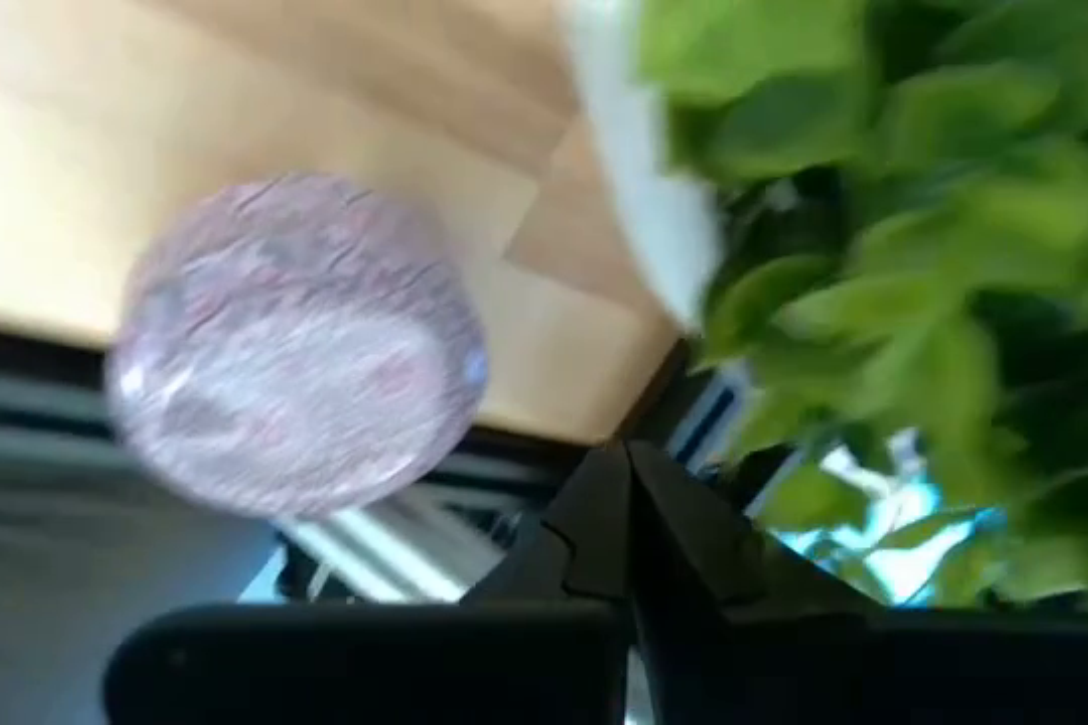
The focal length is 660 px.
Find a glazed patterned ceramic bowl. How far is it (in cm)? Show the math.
Location: (297, 363)
Opposite edges: (110, 392), (467, 303)
Size in the image = sqrt((467 - 110)^2 + (392 - 303)^2) = 368 px
Actual size ≈ 5.8 cm
Depth = focal length * actual size / size in the image = 660 * 5.8 / 368 = 10.4 cm
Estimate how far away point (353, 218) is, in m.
0.11
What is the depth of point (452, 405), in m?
0.13
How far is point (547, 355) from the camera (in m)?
0.18
